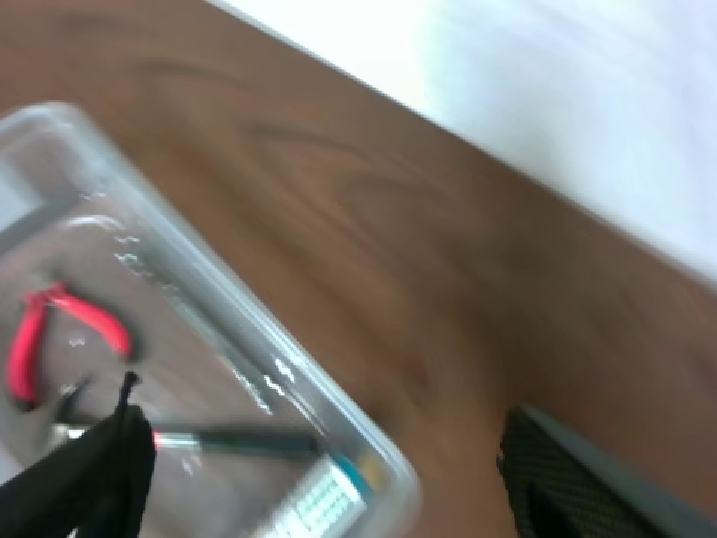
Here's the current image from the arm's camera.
Along the camera's viewing axis, the surface at <200, 51> is 425 mm out.
Along the camera's viewing axis, the surface at <159, 331> is 348 mm out.
Along the camera's viewing axis, the surface at <610, 263> is 434 mm out.
Along the camera's viewing axis, the surface at <714, 302> is 441 mm out.
Along the camera's viewing axis, the surface at <271, 365> is 356 mm out.
